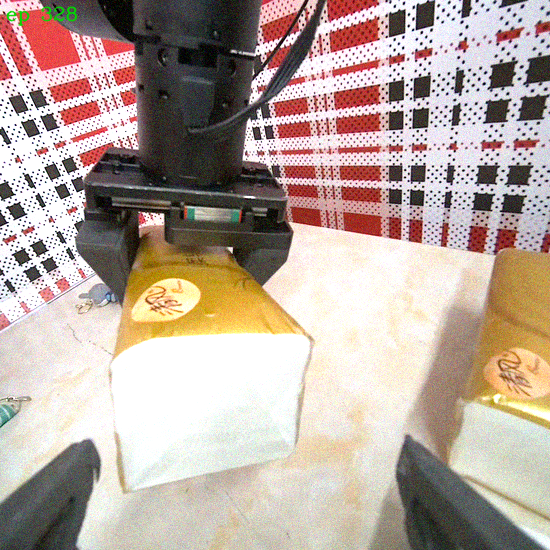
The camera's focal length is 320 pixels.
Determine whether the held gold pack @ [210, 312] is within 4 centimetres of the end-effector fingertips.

no

